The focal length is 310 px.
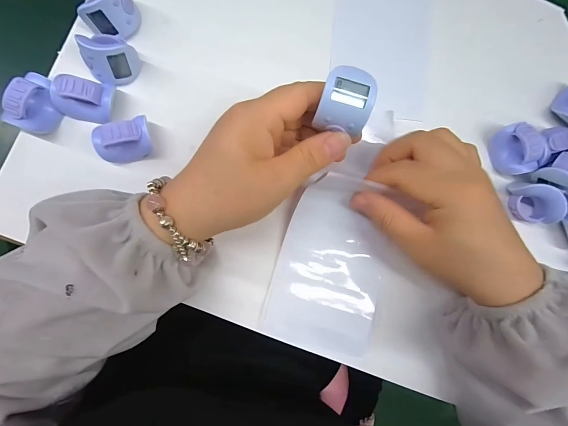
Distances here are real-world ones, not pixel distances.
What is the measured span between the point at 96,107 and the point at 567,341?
13.33 inches

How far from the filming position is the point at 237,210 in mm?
176

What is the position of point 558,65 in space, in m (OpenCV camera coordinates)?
(0.252, -0.136, 0.283)

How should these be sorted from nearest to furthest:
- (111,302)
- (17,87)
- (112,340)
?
(111,302) < (112,340) < (17,87)

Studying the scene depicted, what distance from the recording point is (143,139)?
225 mm

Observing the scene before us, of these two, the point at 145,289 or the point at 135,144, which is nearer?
the point at 145,289

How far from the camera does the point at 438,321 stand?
24.2cm

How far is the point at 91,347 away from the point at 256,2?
31.9 cm

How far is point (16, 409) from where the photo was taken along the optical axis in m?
0.19

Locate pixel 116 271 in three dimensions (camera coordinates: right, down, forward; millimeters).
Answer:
(-89, 31, 163)

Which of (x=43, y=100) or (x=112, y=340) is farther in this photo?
(x=43, y=100)

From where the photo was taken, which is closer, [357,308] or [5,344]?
[5,344]

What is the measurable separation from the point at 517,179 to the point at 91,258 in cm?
33.0

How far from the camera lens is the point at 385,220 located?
0.22 meters

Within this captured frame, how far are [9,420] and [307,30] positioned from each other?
38.2cm

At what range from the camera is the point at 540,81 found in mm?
284

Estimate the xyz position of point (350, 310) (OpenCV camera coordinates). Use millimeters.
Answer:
(55, 81, 254)

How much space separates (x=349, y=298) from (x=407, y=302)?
45 mm

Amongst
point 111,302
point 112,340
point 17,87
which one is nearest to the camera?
point 111,302

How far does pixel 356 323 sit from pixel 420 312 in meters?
0.05

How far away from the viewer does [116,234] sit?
0.565 ft

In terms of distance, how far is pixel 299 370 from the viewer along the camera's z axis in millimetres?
322

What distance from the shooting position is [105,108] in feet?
0.75
